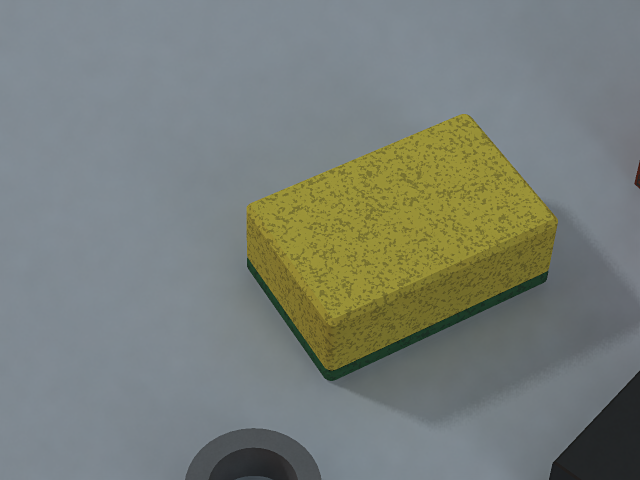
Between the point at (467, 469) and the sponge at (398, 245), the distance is 3.4 inches.
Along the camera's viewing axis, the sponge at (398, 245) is 27.3 inches out.
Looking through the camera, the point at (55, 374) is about 27.6 inches away.
